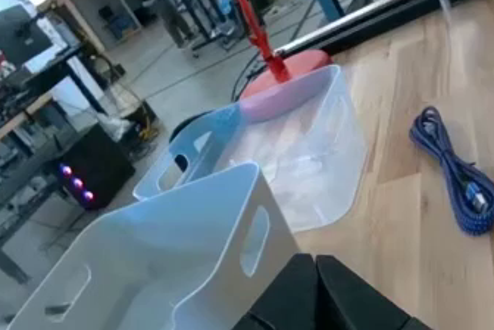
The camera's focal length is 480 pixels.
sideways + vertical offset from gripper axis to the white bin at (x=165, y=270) 118mm left and 159mm down
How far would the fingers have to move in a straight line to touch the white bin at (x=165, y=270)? 362mm
